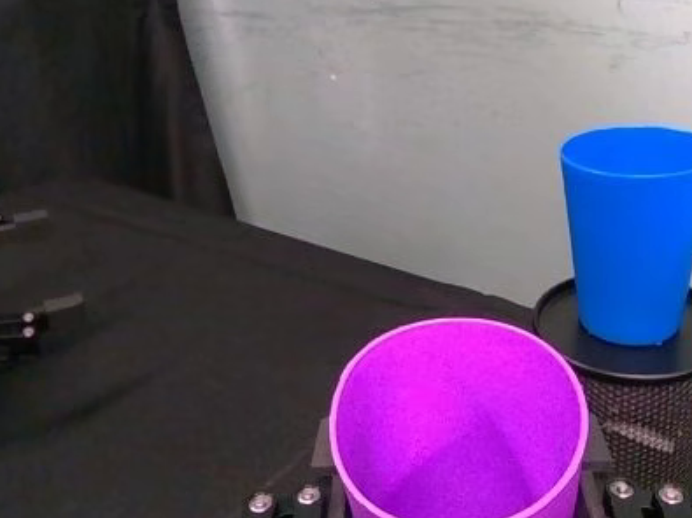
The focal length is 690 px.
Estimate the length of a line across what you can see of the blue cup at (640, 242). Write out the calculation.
Real size: about 10.0 cm
Edge pixels: (640, 128), (640, 343)
Apparent size = 343 - 128 = 215 px
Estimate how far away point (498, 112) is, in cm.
80.2
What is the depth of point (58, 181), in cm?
83.2
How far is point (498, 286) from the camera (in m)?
0.902
